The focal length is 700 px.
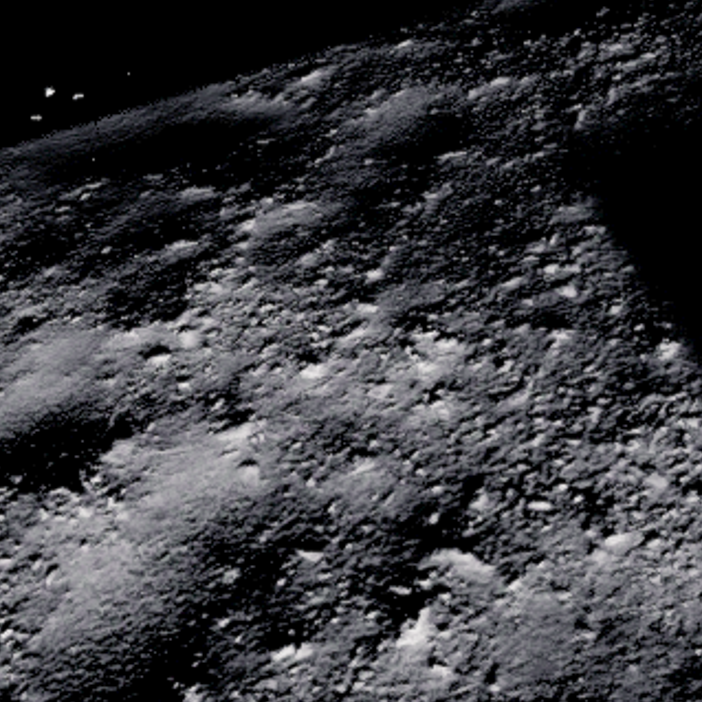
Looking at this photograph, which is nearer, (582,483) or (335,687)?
(335,687)

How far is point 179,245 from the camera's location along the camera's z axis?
3284mm

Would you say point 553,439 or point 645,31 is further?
point 645,31

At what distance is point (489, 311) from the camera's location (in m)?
2.80

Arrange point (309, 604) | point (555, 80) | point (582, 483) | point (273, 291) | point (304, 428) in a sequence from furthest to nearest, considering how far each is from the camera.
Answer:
point (555, 80) > point (273, 291) > point (304, 428) > point (582, 483) > point (309, 604)

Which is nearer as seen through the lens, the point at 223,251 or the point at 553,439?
the point at 553,439

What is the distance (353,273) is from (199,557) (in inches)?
53.6

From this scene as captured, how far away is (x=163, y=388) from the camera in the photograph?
2.74 metres

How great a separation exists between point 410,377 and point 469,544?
2.23 ft

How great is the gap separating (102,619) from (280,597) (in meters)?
0.60

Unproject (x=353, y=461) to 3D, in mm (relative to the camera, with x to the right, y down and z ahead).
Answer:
(-1, 391, 2437)

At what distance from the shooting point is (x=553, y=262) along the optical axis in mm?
2953

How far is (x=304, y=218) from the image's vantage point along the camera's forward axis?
332cm

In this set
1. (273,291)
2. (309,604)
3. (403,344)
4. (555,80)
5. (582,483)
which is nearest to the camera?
(309,604)

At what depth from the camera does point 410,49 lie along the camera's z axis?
4316 mm

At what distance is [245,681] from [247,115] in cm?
306

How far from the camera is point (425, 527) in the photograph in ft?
7.39

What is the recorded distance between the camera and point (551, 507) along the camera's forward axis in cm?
225

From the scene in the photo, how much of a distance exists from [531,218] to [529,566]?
1584mm

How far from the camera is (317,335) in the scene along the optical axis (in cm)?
281

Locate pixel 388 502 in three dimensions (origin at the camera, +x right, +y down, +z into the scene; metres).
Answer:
(0.12, 0.51, 2.32)

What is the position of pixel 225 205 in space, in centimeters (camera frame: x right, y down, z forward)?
(-62, -69, 346)

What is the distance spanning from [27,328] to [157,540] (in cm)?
132
